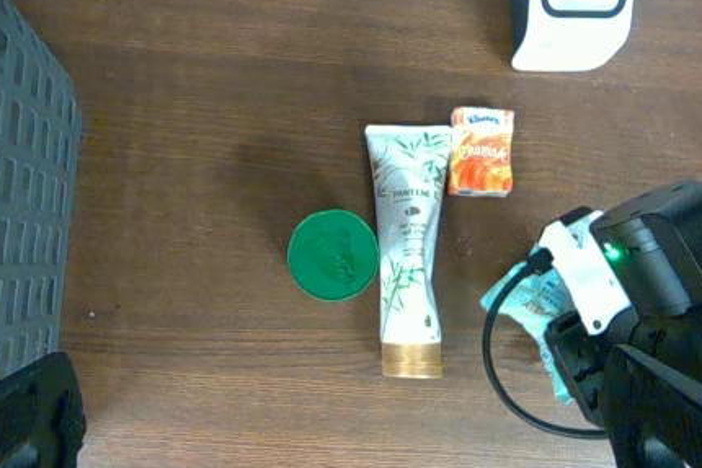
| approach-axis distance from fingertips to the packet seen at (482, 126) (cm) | 37 |
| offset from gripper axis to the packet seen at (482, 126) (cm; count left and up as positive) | -12, -8 |
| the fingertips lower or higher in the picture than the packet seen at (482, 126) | lower |
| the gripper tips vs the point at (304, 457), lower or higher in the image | higher |
